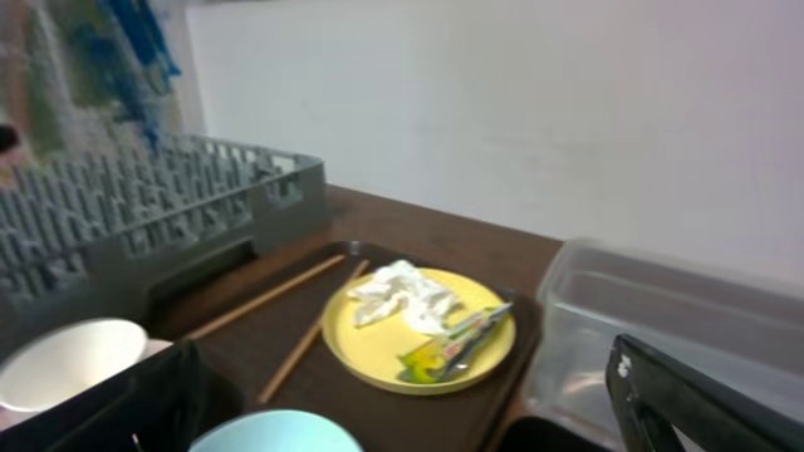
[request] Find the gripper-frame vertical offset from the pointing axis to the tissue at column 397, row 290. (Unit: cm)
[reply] For the arm to point straight at the tissue at column 397, row 290, its up/down shift in gripper coordinates is 18.0 cm down.
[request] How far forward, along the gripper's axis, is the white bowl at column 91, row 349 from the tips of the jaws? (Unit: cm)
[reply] 13.5 cm or so.
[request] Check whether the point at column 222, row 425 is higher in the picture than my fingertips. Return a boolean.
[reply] False.
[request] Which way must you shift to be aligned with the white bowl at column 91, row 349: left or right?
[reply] For the white bowl at column 91, row 349, it's left.
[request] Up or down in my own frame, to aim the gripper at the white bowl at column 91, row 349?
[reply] In the end effector's frame, the vertical direction toward the white bowl at column 91, row 349 is down.
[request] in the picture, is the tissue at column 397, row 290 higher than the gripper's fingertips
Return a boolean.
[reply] True.
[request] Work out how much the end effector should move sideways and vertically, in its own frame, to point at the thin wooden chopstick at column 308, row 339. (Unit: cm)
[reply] The gripper should go 8.8 cm left and 19.2 cm down.
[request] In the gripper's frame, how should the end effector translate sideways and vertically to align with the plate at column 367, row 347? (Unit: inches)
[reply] The in-plane displacement from the gripper axis to the plate at column 367, row 347 amounts to 1.2 in left and 7.7 in down.
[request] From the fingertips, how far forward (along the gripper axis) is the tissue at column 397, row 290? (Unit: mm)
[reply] The tissue at column 397, row 290: 305 mm.
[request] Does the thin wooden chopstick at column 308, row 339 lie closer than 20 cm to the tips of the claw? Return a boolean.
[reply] False
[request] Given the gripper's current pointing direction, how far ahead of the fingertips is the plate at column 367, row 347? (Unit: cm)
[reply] Roughly 23.2 cm ahead of the tips.
